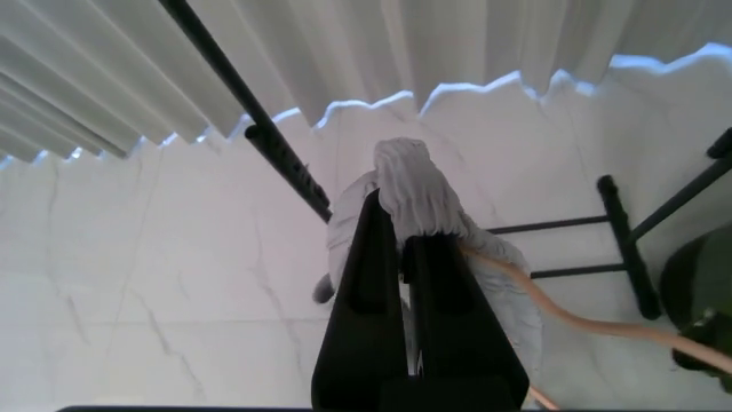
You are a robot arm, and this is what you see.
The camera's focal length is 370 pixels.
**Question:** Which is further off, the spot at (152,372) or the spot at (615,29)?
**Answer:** spot at (152,372)

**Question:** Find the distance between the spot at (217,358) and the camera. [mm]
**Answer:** 1166

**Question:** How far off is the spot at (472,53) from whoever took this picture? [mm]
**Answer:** 1197

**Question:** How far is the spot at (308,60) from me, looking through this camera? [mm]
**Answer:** 1233

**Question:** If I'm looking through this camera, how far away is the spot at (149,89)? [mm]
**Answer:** 1309

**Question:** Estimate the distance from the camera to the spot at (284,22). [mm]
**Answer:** 1093

